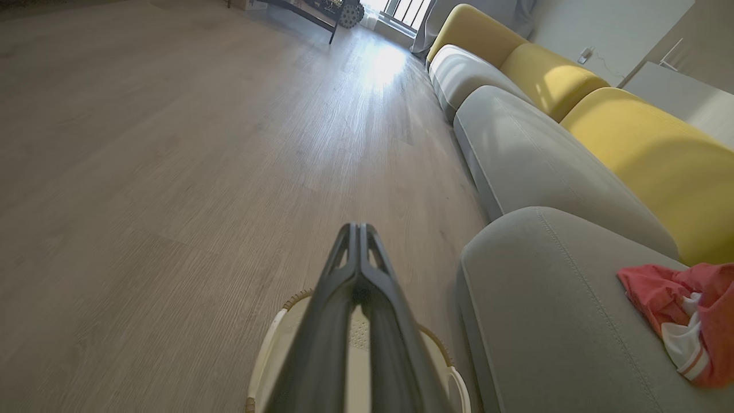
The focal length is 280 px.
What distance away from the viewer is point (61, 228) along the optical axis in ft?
1.604

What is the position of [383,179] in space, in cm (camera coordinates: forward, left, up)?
(104.8, -6.6, 7.0)

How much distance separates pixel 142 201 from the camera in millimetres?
598

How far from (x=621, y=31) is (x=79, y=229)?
9.823 feet

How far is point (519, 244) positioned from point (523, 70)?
226.7cm

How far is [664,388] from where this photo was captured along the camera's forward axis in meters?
0.329

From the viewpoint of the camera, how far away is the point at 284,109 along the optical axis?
113.2 cm

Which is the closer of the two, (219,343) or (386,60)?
(219,343)

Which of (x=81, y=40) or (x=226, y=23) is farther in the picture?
(x=226, y=23)

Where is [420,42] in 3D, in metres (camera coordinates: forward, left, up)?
(3.272, -0.639, 1.837)

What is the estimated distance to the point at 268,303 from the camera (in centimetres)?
55.1

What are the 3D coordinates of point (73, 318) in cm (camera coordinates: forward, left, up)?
(40.8, 44.8, -18.3)

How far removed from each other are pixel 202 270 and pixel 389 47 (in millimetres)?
3120

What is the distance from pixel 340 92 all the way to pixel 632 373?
149.6 centimetres

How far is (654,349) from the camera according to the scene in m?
0.366

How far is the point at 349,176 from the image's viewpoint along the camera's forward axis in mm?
976

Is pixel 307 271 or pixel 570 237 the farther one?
pixel 307 271

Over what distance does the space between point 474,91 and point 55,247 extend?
5.924 ft

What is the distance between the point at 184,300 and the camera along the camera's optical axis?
19.42 inches

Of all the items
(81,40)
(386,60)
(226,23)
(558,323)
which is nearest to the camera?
(558,323)

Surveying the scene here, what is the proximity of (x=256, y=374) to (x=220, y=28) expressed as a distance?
5.739ft

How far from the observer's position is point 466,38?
2.613 meters

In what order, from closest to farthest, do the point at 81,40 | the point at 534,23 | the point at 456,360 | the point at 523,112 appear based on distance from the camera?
the point at 456,360 → the point at 81,40 → the point at 523,112 → the point at 534,23
